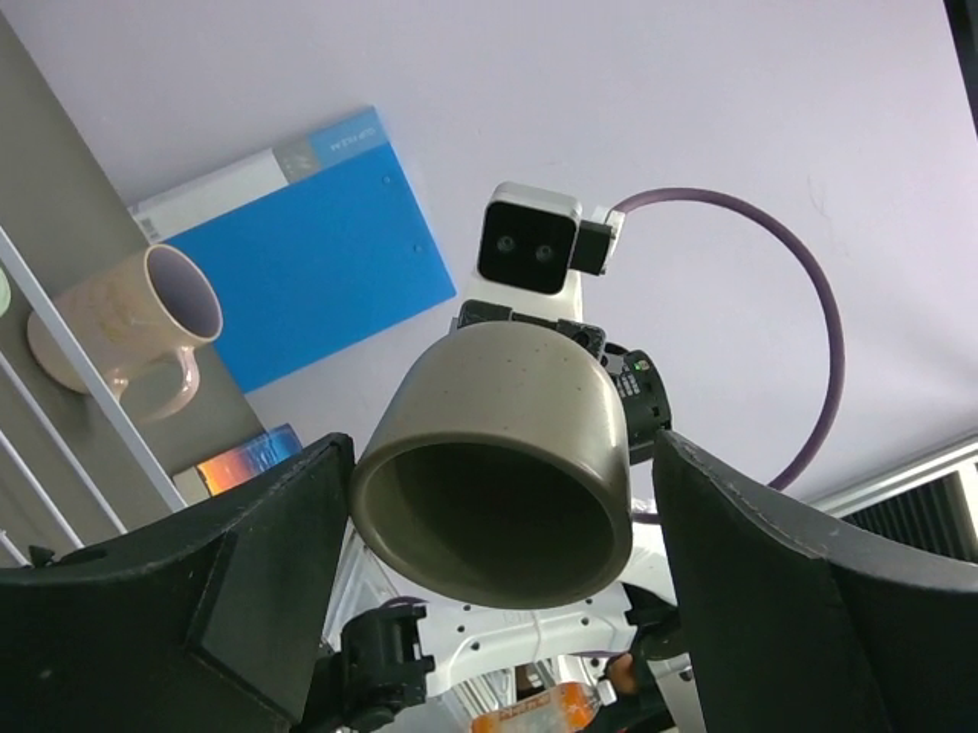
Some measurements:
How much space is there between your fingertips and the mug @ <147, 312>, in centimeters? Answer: 39.8
